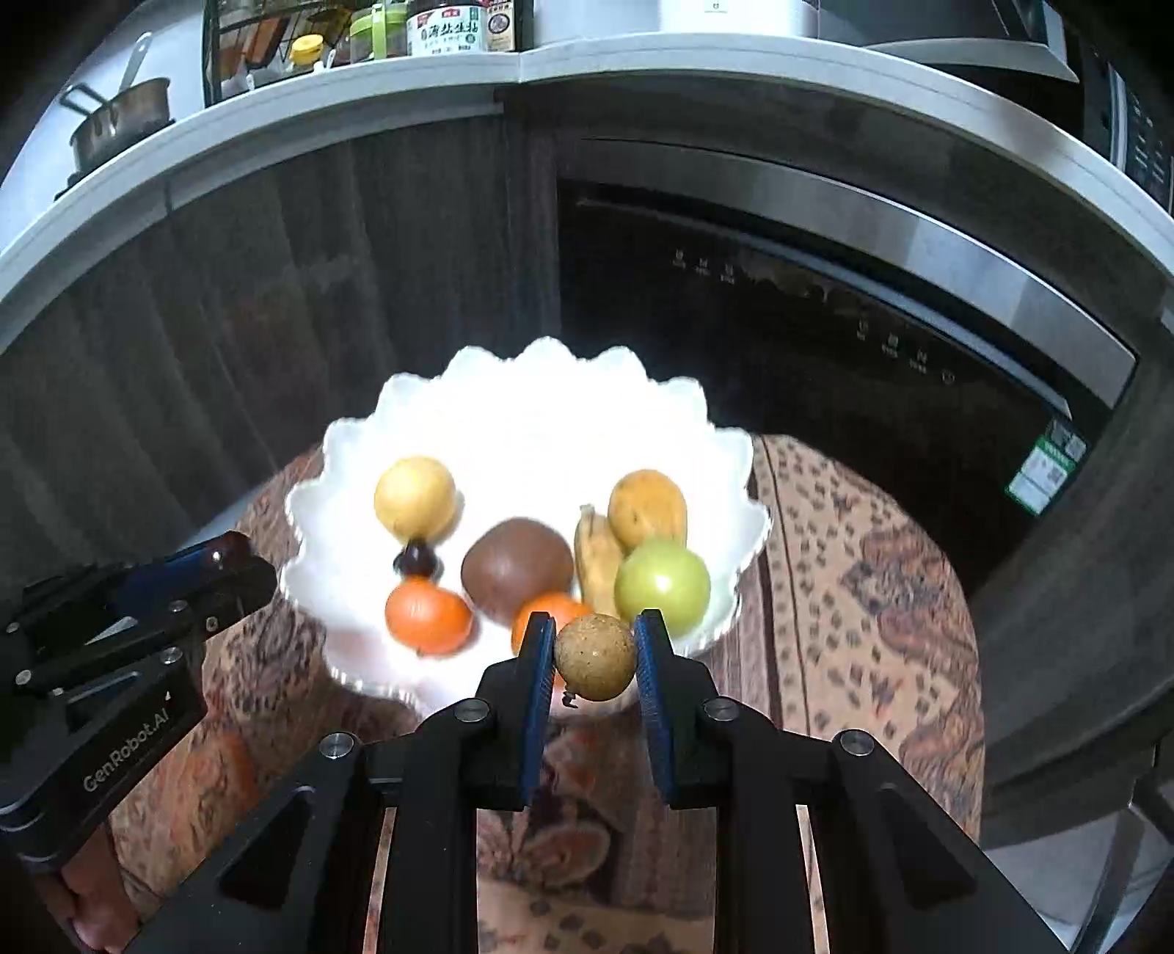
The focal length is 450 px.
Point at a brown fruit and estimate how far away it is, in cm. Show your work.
Pixel: (518, 563)
Endpoints: (467, 595), (566, 541)
Size in the image = √((566 - 467)² + (595 - 541)²) = 113 px
True size ≈ 6.0 cm
Distance from the camera = focal length · true size / size in the image = 450 · 6.0 / 113 = 23.9 cm
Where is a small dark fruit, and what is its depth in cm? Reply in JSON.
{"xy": [417, 560], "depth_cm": 25.8}
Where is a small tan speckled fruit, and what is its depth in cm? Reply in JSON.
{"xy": [595, 655], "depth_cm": 11.0}
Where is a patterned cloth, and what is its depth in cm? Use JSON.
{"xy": [866, 588], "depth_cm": 27.1}
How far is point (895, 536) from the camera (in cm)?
29.9
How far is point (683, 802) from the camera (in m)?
0.063
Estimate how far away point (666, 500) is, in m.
0.260
